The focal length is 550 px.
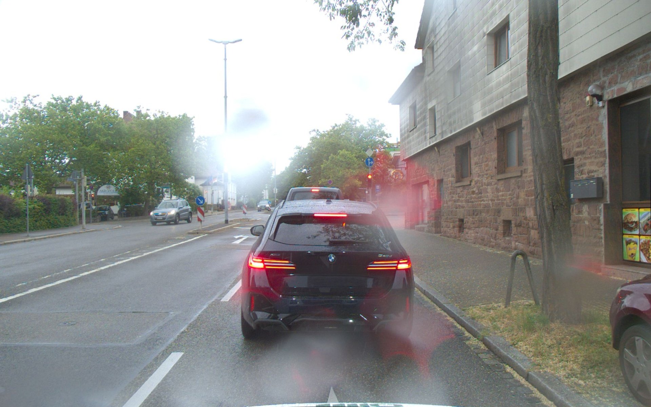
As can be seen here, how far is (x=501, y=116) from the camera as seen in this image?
1491 centimetres

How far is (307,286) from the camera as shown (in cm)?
526

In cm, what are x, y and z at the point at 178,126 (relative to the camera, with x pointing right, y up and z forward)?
(-1624, 753, 5849)

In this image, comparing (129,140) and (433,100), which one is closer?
(433,100)

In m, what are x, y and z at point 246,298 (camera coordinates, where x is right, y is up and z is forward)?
(-0.79, -0.88, 5.17)

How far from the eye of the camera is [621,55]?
9486 mm

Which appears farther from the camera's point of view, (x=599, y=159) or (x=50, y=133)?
(x=50, y=133)

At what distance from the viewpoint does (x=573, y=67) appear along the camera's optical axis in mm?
10592

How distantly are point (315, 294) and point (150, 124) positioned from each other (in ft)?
182

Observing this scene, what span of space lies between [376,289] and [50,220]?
3035cm

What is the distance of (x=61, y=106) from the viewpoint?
5590cm

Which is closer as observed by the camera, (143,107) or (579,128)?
(579,128)

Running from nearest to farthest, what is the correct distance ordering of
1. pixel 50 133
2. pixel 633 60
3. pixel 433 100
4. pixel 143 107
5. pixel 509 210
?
pixel 633 60 → pixel 509 210 → pixel 433 100 → pixel 50 133 → pixel 143 107

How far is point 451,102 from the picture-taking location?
18.7m

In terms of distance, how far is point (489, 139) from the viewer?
15.8 meters

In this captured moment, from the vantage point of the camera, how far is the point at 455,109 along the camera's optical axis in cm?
1827

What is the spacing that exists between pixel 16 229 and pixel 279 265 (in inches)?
1054

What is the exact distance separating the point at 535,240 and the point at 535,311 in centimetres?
646

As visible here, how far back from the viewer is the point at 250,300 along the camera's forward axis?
5226 mm

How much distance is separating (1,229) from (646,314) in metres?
28.4

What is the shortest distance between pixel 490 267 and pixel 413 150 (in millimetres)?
13692

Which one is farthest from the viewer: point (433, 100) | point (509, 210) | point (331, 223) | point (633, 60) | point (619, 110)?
point (433, 100)

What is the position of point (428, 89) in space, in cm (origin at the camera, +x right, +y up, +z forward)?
(384, 414, 2148)
